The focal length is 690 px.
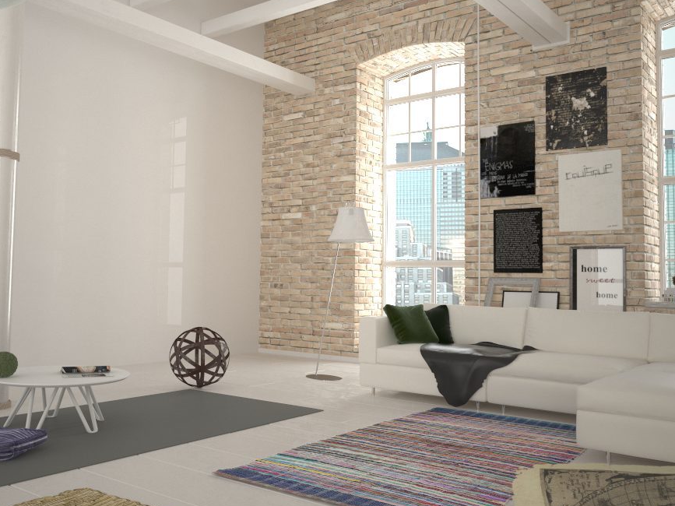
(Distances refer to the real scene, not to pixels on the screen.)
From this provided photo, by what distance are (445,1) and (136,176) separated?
13.5 ft

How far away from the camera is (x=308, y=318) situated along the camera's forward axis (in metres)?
9.08

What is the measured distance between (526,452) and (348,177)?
17.0 feet

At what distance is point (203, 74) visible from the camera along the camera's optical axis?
343 inches

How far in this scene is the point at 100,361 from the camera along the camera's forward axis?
24.2 ft

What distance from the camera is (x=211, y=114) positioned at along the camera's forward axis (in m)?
8.83

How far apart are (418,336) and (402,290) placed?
2984 millimetres

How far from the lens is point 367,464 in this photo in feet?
12.3

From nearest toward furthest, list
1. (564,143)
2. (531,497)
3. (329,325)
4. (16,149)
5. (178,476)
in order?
1. (531,497)
2. (178,476)
3. (16,149)
4. (564,143)
5. (329,325)

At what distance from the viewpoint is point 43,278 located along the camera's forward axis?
6792 millimetres

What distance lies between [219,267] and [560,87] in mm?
4519

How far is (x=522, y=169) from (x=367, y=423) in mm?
3794

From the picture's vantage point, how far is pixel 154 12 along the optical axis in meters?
8.05

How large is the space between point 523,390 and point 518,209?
2.74 m

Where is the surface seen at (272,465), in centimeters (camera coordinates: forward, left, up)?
(365, 34, -111)

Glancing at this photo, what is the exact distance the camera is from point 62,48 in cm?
700

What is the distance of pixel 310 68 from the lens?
924 cm

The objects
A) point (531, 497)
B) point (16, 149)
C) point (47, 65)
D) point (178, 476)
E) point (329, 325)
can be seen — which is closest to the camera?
point (531, 497)

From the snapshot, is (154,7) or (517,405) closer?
(517,405)

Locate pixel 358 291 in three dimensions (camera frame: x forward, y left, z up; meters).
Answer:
(8.77, -0.25, -0.48)

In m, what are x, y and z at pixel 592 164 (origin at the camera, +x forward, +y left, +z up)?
(7.17, -2.50, 0.88)

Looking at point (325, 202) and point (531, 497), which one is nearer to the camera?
point (531, 497)

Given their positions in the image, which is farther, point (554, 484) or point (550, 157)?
point (550, 157)
